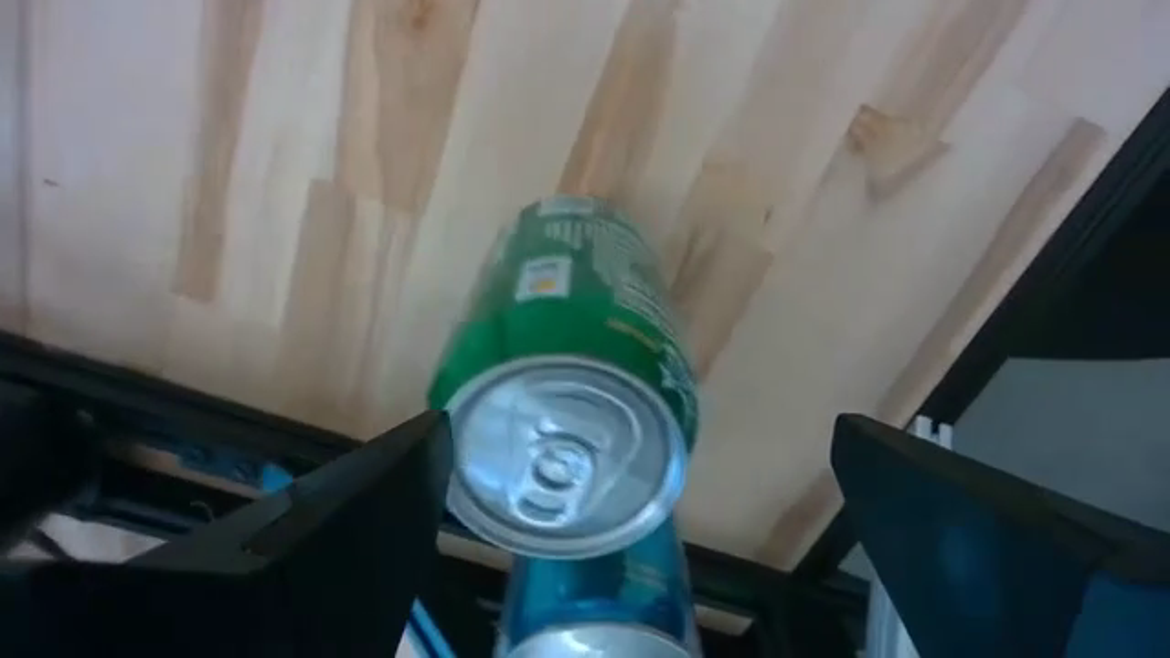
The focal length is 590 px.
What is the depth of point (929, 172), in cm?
21.8
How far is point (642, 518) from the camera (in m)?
0.127
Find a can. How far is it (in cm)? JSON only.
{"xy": [598, 605], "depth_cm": 13.8}
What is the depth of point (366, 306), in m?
0.244
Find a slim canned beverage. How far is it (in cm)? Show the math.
Position in the image: (562, 386)
Opposite edges: (430, 401), (684, 357)
Size in the image = sqrt((684 - 430)^2 + (401 - 357)^2) = 258 px
Real size ≈ 5.5 cm
Depth = focal length * real size / size in the image = 590 * 5.5 / 258 = 12.6 cm
